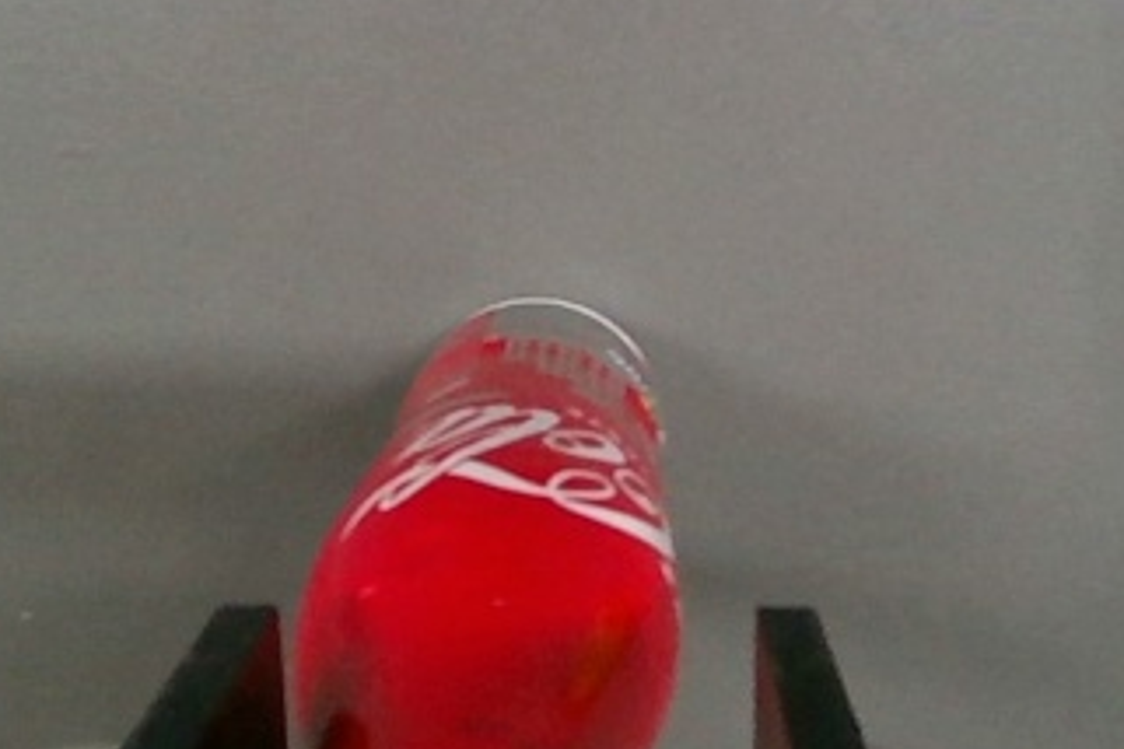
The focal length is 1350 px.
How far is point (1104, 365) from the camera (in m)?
0.289
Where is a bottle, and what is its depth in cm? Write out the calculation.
Pixel: (484, 635)
Edge pixels: (297, 657), (663, 715)
Size in the image = √((663 − 297)² + (715 − 657)²) = 371 px
True size ≈ 4.2 cm
Distance from the camera = focal length × true size / size in the image = 1350 × 4.2 / 371 = 15.3 cm
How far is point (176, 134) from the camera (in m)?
0.283
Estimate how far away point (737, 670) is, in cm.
29.8
